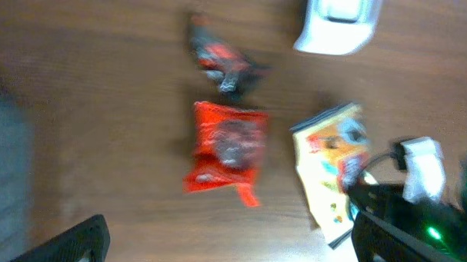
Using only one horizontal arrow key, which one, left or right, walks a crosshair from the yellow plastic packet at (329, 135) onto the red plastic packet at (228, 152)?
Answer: left
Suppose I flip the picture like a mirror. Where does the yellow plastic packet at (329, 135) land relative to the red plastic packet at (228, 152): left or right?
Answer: left
